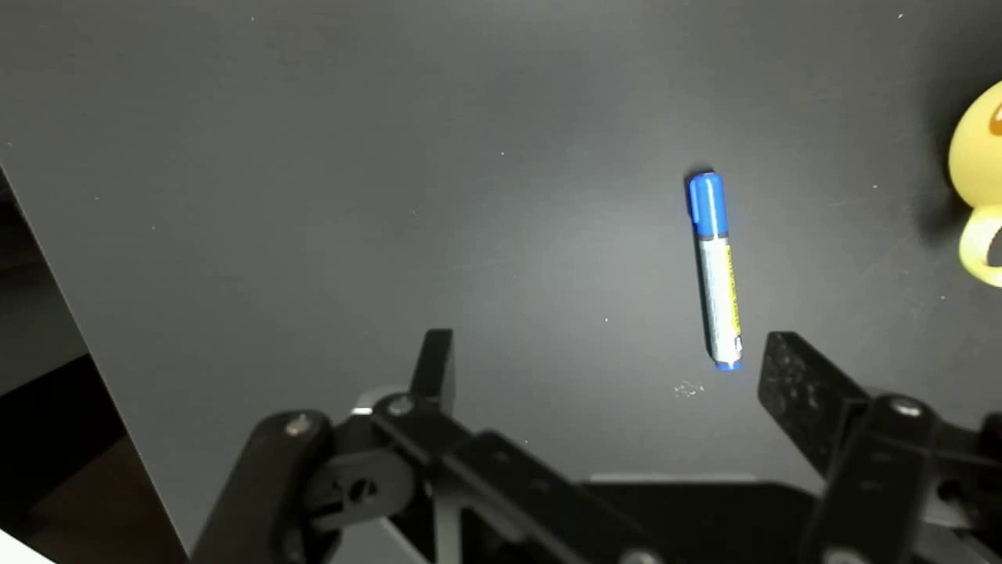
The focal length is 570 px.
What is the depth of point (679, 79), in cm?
34.5
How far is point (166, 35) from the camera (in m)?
0.361
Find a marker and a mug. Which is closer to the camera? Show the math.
Marker: at (716, 275), depth ~ 36.5 cm
Mug: at (978, 149), depth ~ 31.7 cm
Comparison: 31.7 < 36.5
Closer to the camera: mug
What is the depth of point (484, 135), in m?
0.363
